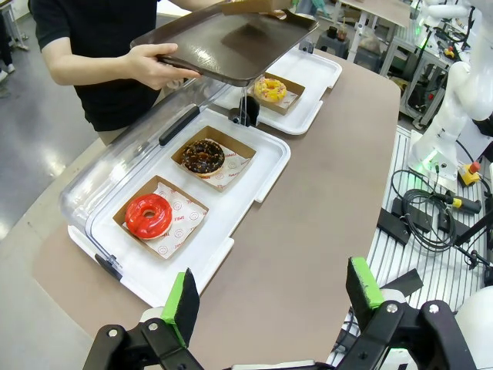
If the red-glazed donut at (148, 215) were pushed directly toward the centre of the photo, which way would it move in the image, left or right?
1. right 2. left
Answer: 1
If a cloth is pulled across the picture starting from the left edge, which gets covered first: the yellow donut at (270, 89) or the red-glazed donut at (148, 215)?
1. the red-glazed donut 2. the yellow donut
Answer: 1
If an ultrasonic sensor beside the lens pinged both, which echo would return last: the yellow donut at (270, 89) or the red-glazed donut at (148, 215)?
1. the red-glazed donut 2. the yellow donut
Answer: 2
